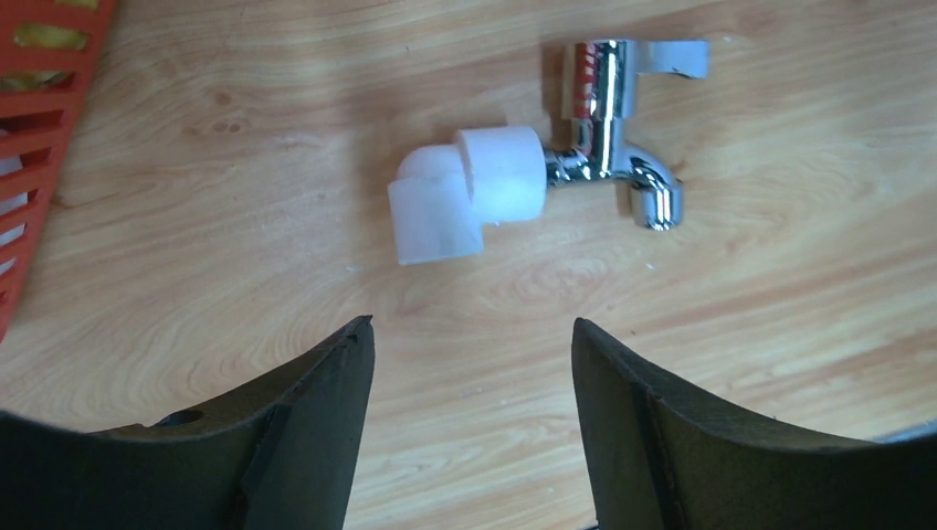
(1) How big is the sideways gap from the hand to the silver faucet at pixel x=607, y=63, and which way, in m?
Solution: right: 0.050
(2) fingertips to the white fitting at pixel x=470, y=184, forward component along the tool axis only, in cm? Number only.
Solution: 5.3
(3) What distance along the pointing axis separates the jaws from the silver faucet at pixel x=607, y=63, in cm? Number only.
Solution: 9.3
